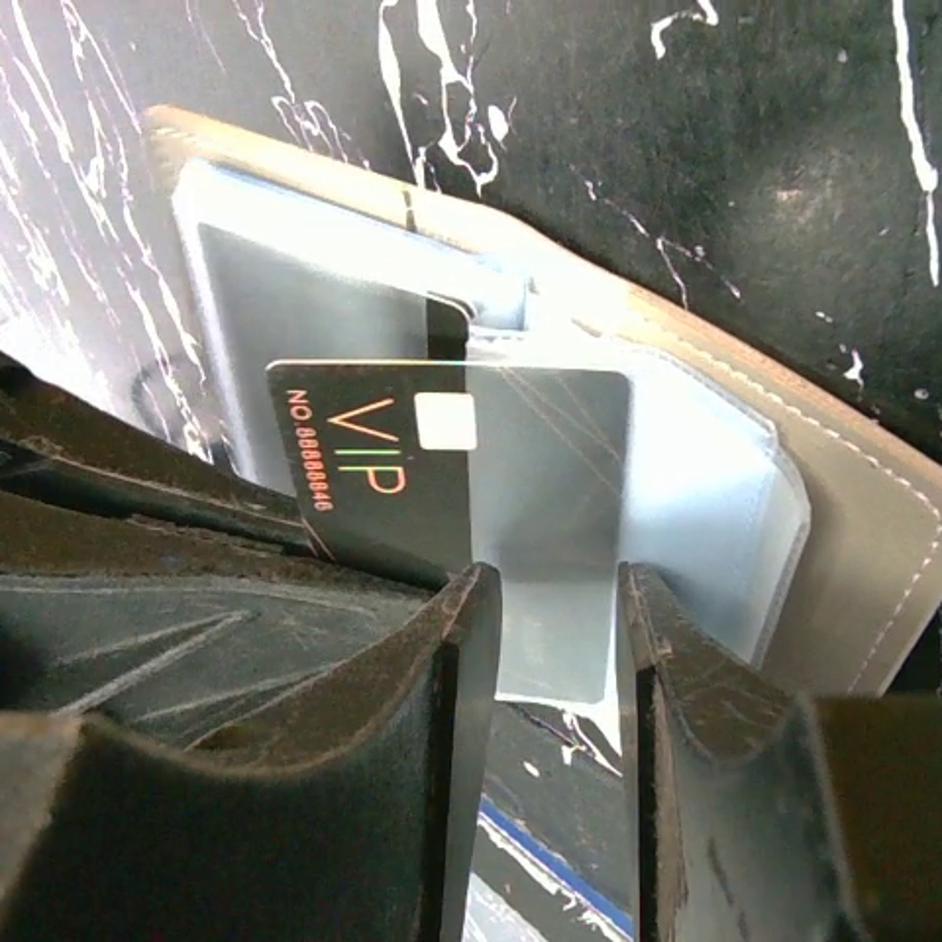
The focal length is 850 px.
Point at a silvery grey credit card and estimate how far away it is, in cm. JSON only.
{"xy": [454, 456], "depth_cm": 14.3}
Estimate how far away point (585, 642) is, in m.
0.17
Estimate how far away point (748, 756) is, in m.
0.04
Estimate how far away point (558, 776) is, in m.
0.23
